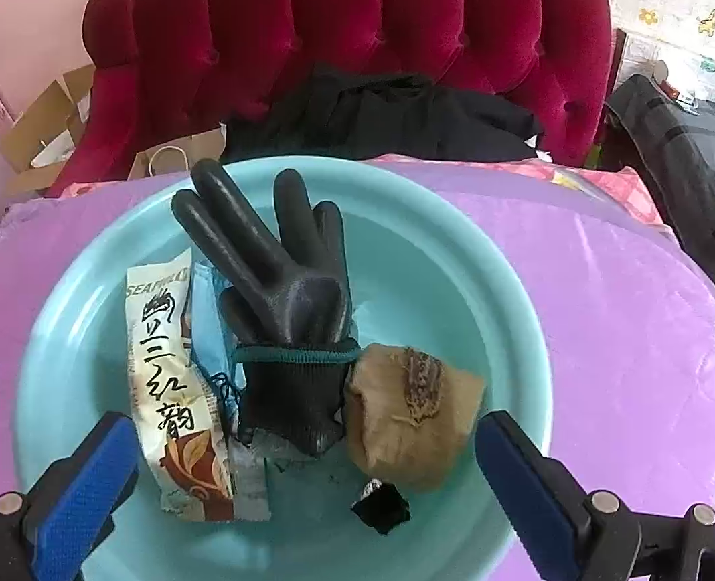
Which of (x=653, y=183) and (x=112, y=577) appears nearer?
(x=112, y=577)

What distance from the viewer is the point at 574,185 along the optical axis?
37.3 centimetres

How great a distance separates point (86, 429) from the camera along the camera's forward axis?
0.19 metres

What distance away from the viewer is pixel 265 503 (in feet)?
0.67

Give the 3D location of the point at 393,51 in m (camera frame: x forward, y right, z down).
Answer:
(0.771, 0.089, -0.505)

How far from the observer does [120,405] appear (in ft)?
0.74

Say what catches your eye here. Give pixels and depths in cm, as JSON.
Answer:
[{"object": "blue face mask", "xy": [207, 327], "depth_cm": 20.6}]

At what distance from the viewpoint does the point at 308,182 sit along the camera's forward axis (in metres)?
0.24

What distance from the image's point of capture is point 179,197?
0.18 m

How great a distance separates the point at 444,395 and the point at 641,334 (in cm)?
19.1

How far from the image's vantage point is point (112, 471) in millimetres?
86

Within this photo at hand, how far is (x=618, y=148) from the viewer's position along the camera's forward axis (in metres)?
0.96

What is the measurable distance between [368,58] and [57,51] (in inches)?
37.25

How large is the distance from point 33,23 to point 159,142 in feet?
2.10

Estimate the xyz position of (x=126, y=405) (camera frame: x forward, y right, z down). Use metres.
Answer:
(0.229, -0.148, 0.075)

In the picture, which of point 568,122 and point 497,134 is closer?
point 497,134

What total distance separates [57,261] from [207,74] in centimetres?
66.1

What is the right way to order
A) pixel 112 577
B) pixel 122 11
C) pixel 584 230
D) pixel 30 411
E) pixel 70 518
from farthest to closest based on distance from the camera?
pixel 122 11
pixel 584 230
pixel 30 411
pixel 112 577
pixel 70 518
